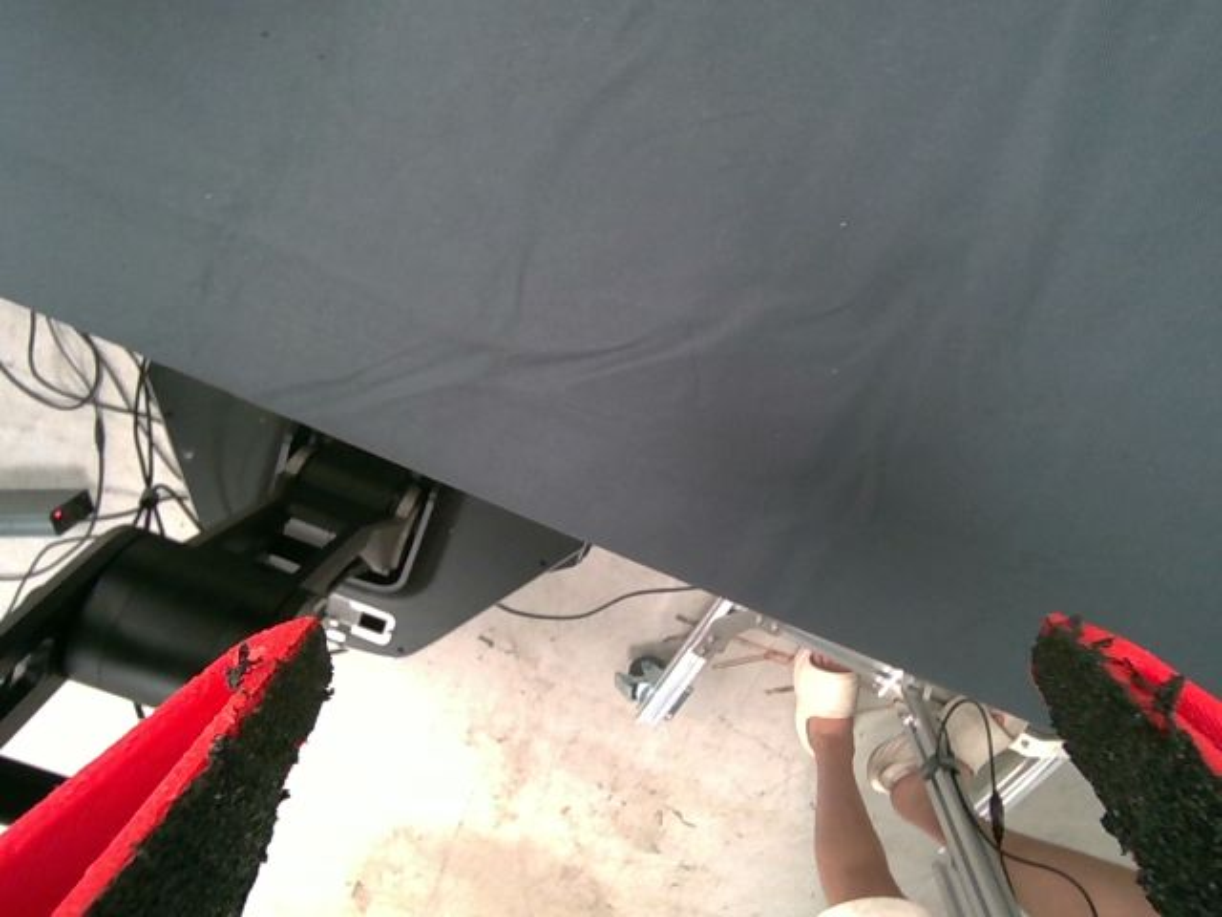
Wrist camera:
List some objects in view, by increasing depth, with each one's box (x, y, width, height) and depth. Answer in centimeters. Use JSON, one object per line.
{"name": "white shoe", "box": [792, 650, 65, 107], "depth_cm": 117.7}
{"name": "caster wheel", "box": [628, 655, 38, 23], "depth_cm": 125.6}

